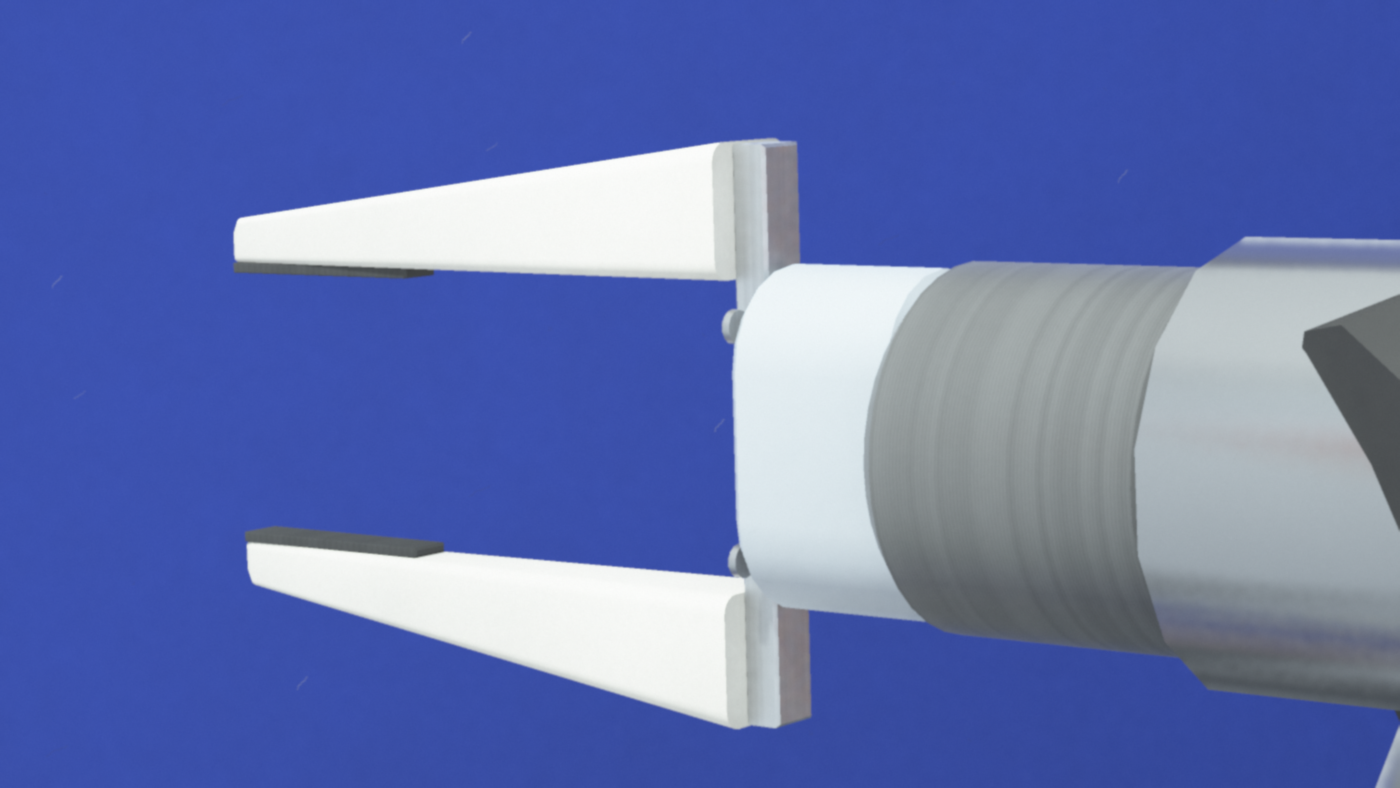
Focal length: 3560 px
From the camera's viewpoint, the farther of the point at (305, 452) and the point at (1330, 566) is the point at (305, 452).
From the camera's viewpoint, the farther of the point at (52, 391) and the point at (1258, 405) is the point at (52, 391).
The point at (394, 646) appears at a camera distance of 156 cm.
